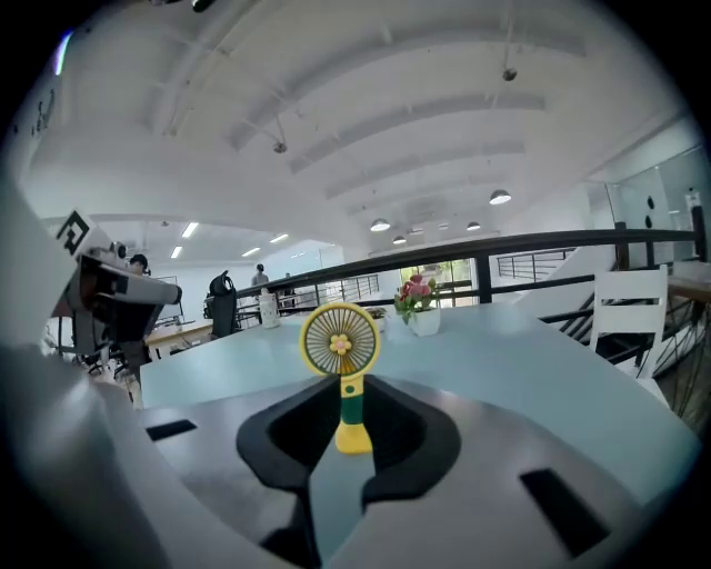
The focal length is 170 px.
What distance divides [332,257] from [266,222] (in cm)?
304.7

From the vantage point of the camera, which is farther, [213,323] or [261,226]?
[261,226]

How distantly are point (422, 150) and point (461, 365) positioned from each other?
15.083 ft

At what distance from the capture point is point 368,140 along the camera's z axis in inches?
107.06

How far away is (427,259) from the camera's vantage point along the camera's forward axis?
74.2cm

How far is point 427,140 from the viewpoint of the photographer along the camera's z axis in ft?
9.03

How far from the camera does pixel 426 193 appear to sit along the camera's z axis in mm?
4503

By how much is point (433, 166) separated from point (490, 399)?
504.0 cm

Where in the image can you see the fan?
(341, 342)

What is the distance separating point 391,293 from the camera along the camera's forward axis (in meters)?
7.85

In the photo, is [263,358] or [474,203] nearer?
[263,358]

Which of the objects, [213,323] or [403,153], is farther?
[403,153]

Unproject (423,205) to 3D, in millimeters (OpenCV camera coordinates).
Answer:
(2353, -3001, 5273)

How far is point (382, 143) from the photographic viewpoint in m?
2.85

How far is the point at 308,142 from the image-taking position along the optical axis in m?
2.52

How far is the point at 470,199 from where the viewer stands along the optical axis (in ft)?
15.31

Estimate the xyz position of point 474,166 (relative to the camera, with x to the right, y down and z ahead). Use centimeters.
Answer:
(316.0, -333.1, 331.8)

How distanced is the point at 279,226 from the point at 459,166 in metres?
4.74
